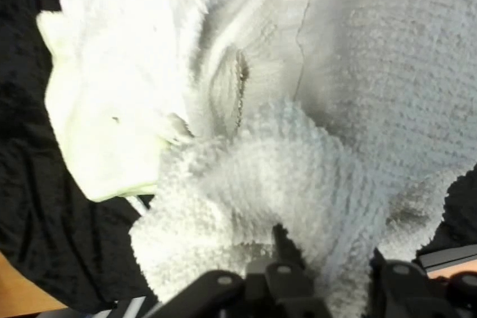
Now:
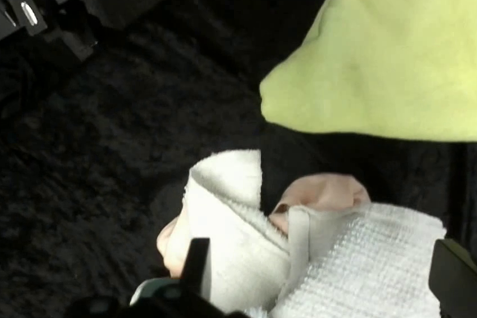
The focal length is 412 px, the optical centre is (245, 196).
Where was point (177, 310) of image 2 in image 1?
on the gripper
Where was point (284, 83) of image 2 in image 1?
out of view
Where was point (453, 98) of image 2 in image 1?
out of view
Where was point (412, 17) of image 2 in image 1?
out of view
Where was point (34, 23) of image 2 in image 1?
out of view
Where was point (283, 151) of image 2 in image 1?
out of view
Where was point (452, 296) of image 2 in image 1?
on the gripper
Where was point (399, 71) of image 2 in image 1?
out of view
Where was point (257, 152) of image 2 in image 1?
out of view
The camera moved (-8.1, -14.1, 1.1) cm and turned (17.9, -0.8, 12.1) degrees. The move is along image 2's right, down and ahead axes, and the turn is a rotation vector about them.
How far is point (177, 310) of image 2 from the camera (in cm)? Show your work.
In image 1: it moves with the camera, so can't triangulate
Depth ≈ 10.8 cm
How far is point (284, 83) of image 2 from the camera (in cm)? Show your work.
In image 1: out of view, so can't triangulate
Depth ≈ 27.8 cm
